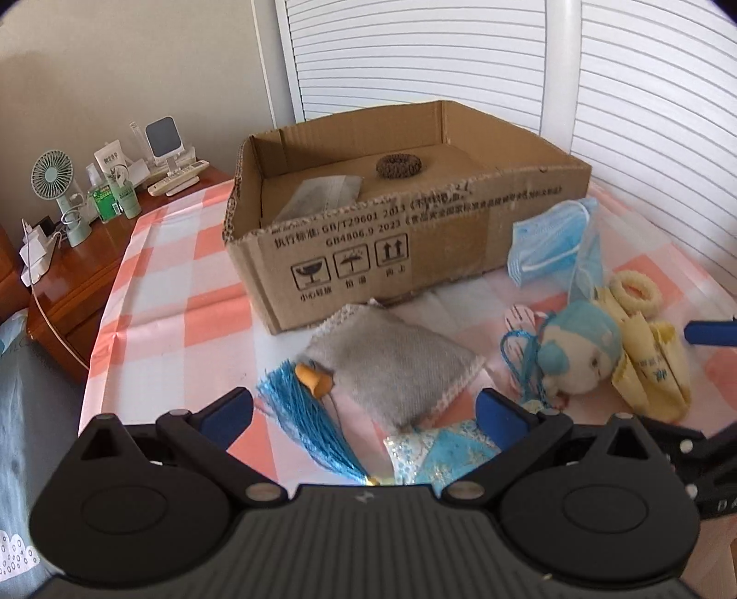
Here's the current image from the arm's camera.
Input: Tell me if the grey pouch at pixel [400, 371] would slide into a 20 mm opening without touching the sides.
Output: No
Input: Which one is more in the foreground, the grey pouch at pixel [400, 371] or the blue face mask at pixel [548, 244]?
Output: The grey pouch
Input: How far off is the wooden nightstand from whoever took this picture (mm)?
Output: Around 397 mm
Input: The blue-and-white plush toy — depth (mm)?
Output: Around 142 mm
